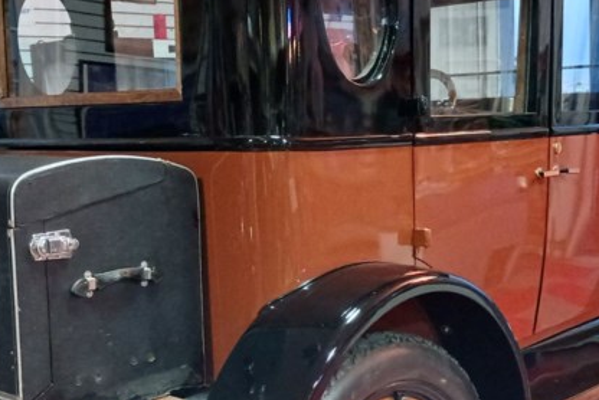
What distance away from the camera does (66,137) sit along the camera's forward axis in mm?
2379

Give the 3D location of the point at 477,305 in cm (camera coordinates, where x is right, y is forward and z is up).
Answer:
(42, 216, -25)

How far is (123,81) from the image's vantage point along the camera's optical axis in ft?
7.70

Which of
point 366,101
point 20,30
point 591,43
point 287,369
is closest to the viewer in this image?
point 287,369

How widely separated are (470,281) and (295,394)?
2.41ft

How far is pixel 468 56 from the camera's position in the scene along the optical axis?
100 inches

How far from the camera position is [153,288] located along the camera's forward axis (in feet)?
6.29

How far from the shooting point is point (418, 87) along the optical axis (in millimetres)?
2251

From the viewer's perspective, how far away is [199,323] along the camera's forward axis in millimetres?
2027

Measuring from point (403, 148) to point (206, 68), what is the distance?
523mm

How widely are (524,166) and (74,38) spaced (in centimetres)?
128

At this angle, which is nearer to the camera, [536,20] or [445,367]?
[445,367]

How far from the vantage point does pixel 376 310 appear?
1.85m

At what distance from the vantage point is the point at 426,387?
200cm

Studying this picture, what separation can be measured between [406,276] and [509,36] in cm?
100

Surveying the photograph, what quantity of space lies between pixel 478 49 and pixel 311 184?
834 millimetres

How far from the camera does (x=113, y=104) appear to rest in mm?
2247

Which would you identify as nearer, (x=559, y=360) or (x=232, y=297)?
(x=232, y=297)

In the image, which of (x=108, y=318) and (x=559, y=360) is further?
(x=559, y=360)

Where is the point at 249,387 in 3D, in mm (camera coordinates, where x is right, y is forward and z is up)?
(-96, 1781, -366)

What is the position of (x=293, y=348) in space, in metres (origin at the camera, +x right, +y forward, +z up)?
(-0.01, 1.79, -0.29)

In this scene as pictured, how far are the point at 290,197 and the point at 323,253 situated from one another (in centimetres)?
16

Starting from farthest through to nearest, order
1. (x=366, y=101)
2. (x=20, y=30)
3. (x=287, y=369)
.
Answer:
(x=20, y=30) > (x=366, y=101) > (x=287, y=369)
